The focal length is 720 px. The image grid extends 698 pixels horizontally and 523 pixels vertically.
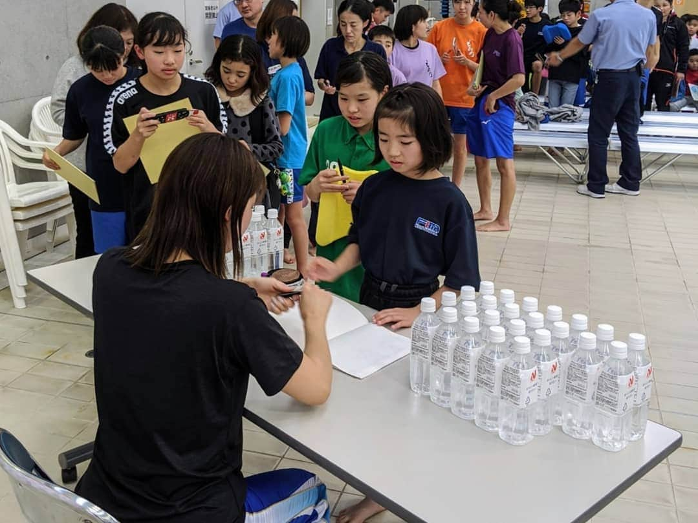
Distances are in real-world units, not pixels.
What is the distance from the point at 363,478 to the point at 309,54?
9169mm

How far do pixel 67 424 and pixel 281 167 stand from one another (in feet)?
6.37

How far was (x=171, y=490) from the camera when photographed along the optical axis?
4.98 ft

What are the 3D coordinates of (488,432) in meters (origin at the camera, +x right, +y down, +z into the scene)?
(0.31, 0.38, 1.62)

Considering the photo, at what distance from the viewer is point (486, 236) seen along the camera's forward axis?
5.76 m

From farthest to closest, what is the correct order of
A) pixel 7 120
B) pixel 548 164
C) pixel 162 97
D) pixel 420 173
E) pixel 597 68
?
pixel 548 164 → pixel 597 68 → pixel 7 120 → pixel 162 97 → pixel 420 173

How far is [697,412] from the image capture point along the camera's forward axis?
3.26m

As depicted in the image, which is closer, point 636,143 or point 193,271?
point 193,271

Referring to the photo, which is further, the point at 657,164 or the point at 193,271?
the point at 657,164

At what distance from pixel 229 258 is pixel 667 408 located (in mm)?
2126

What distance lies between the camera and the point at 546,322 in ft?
5.75

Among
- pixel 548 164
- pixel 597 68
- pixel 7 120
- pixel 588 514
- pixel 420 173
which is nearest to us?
pixel 588 514

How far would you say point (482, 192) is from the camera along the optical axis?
19.9 feet

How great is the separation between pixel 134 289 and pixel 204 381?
0.24m

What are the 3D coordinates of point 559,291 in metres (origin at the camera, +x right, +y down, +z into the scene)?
(1.35, 0.19, 4.63)

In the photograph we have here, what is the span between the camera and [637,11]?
21.1ft

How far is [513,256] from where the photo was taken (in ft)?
17.4

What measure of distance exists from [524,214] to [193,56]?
3.47 metres

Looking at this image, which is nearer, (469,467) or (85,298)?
(469,467)

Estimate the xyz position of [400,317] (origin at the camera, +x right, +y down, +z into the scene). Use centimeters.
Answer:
(15, 16, 213)

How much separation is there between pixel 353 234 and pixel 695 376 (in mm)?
2120

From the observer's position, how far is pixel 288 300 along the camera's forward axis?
85.1 inches

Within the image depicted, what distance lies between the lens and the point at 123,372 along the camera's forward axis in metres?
1.51
